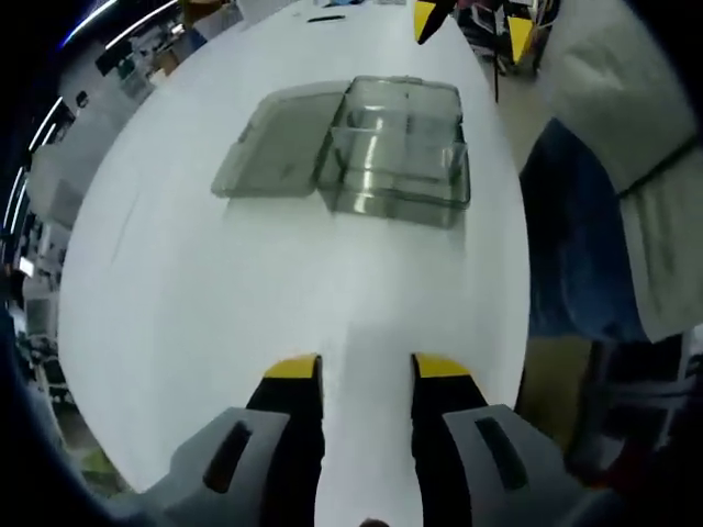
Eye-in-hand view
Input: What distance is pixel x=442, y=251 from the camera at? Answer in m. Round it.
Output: Around 0.19 meters.
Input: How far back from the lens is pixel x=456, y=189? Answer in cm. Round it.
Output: Around 20 centimeters.
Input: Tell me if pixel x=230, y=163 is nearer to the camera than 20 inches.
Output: Yes.
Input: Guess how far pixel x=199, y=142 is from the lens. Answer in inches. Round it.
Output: Around 11 inches.
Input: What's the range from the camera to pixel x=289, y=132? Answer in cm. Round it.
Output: Around 23 centimeters.
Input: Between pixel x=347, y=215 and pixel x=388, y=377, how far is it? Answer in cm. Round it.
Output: Around 14 centimeters.
